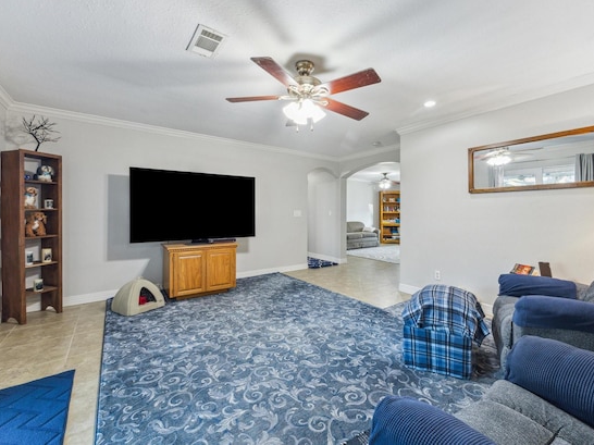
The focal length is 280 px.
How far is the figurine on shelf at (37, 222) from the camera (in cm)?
318.4
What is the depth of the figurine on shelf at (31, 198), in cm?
317.6
